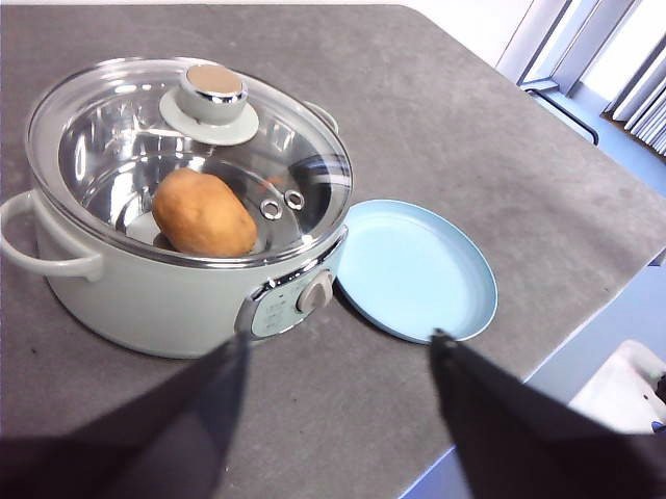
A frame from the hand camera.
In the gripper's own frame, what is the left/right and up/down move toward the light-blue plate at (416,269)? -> right 8.7 cm / down 13.9 cm
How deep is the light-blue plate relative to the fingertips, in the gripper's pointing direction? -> around 38.4 cm
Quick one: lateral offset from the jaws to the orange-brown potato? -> left 10.5 cm
